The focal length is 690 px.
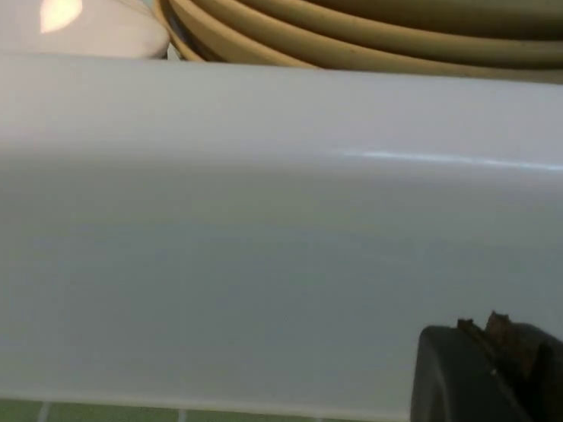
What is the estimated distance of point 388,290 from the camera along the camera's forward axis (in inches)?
6.56

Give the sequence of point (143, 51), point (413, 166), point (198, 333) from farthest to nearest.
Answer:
1. point (143, 51)
2. point (198, 333)
3. point (413, 166)

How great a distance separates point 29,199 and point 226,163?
42 mm

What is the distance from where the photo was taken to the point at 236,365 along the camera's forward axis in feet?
0.658

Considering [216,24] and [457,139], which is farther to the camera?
[216,24]

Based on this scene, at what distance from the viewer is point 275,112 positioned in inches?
5.41

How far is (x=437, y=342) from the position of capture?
0.364 ft

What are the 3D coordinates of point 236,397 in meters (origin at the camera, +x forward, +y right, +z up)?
(0.220, -0.014, -0.059)

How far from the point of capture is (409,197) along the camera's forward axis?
0.137m

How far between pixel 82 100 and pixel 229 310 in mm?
68

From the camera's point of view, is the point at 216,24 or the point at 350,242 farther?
the point at 216,24

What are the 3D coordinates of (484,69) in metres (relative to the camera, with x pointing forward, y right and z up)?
(0.216, 0.061, 0.043)

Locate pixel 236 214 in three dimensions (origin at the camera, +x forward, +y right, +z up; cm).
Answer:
(14.2, -0.9, -0.1)

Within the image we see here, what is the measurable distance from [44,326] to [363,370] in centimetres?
9.2

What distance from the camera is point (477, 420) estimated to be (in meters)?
0.089

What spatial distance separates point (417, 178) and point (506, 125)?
0.022 metres

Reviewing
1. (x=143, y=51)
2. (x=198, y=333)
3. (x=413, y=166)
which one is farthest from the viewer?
(x=143, y=51)

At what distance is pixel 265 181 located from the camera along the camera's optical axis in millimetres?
134

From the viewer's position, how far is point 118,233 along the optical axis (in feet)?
0.485

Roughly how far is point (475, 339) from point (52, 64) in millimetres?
99

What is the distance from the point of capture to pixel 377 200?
0.138 m

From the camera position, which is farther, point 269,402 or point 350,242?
point 269,402

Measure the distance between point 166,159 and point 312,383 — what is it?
0.351ft
